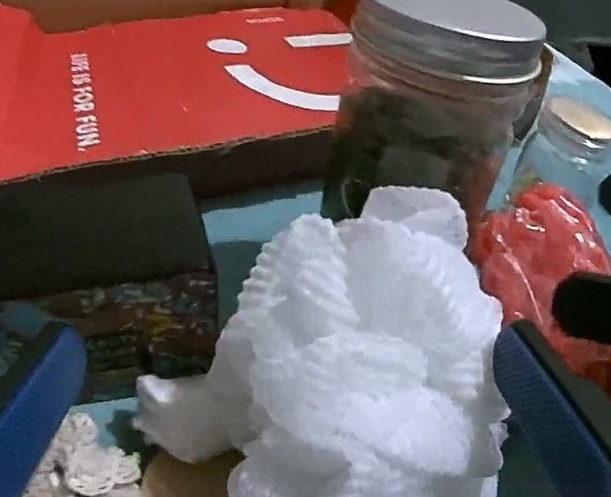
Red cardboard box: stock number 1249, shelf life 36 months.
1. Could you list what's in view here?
There's a red cardboard box, a dark box, two lidded jars, a ruffled white bundle, something red in shiny clear plastic, and a bit of off-white lacy material, with blue and black gripper parts at the edges.
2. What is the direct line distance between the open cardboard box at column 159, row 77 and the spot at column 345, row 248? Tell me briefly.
Somewhere around 258 millimetres.
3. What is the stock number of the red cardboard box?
1249
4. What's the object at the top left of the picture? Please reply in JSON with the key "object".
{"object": "red cardboard box"}
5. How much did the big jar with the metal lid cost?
The photo can't tell me that.
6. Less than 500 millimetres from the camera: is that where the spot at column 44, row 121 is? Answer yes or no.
Yes.
